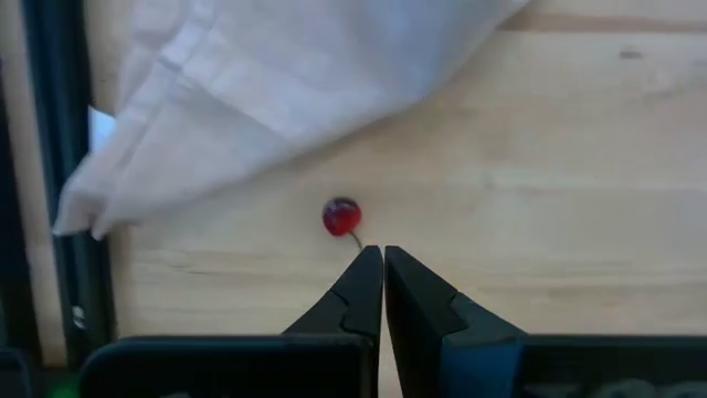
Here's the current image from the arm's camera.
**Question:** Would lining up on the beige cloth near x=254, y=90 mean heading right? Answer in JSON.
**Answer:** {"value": false}

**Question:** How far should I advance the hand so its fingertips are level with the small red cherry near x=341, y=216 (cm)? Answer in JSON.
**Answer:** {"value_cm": 9.4}

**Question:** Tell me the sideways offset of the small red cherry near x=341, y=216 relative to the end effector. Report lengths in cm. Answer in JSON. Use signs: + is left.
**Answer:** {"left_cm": 1.9}

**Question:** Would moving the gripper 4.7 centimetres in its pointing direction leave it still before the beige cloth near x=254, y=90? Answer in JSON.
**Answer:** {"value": true}

